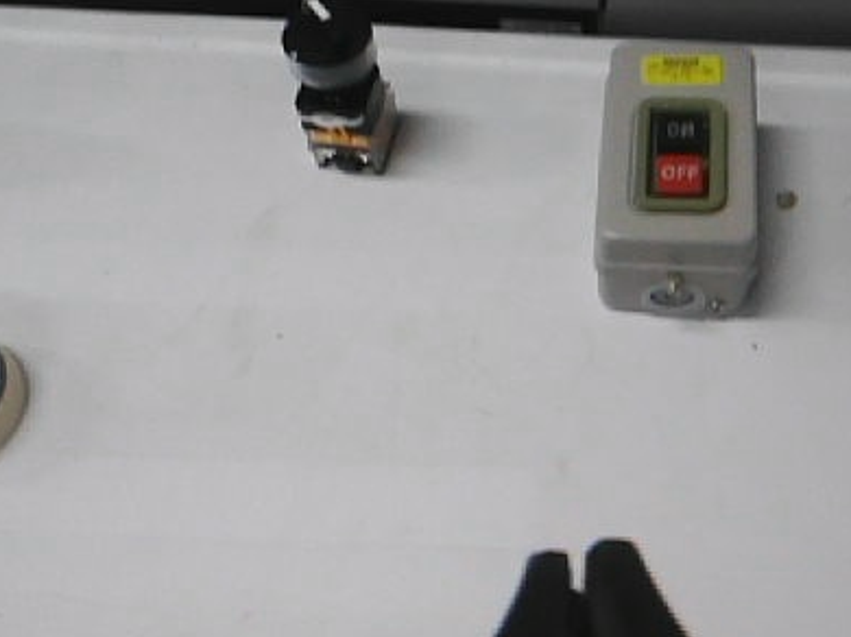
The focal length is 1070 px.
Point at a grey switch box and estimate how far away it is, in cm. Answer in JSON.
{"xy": [679, 208], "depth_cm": 37.7}
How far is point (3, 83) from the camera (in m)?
0.482
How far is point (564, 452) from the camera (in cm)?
38.4
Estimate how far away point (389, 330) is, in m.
0.412
